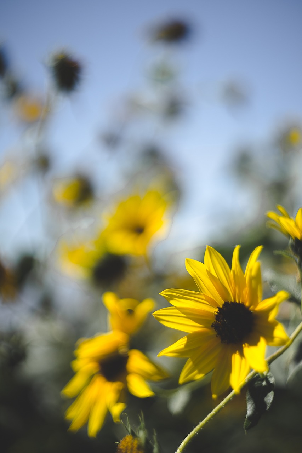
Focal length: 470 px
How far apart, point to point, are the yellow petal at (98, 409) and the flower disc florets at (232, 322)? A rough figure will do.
11 centimetres
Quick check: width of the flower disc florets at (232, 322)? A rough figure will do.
2 centimetres
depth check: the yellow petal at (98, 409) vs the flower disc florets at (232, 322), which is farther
The yellow petal
